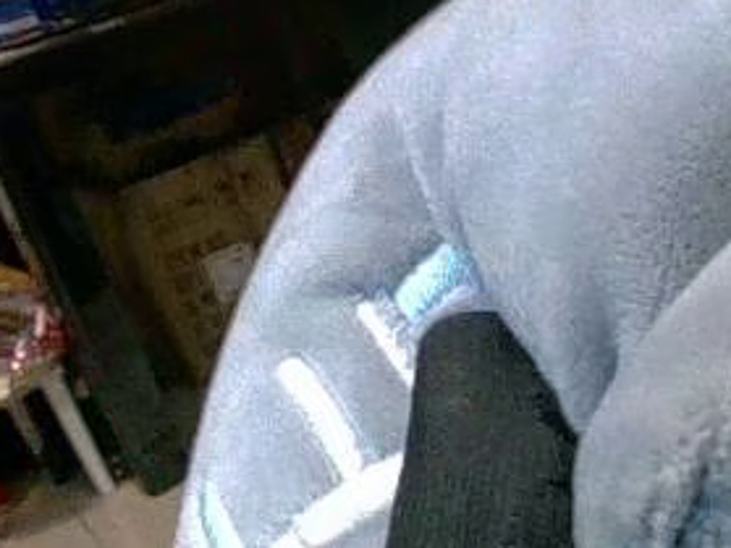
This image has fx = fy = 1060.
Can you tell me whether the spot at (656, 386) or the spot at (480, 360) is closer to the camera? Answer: The spot at (656, 386)
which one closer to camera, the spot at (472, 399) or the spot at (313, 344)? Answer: The spot at (472, 399)
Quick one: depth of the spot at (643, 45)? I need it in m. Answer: 0.072 meters
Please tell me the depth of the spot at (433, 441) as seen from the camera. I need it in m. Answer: 0.076 meters
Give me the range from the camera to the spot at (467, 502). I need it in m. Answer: 0.066 meters
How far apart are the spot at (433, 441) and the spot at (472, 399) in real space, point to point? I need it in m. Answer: 0.004 meters
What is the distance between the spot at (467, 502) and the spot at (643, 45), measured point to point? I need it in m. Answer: 0.034 meters
